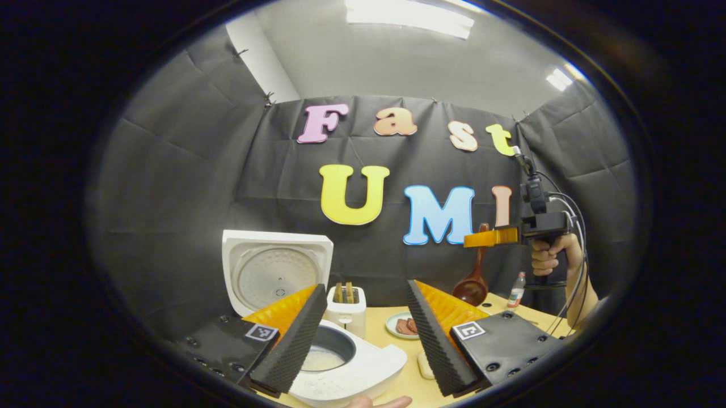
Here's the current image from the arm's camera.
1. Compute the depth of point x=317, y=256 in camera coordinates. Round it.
41 centimeters.
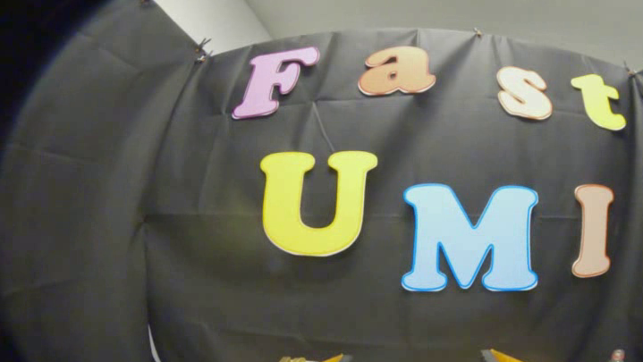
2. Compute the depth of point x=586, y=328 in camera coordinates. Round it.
47 centimeters.
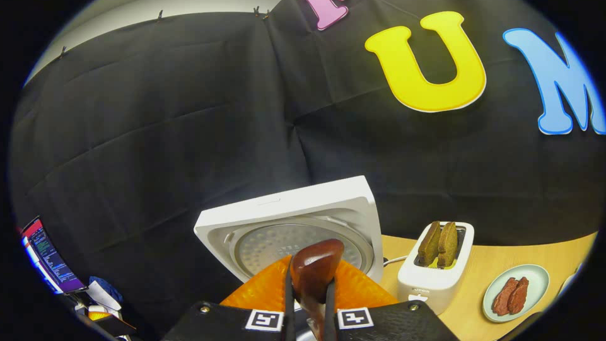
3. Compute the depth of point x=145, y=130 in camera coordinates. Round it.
70 centimeters.
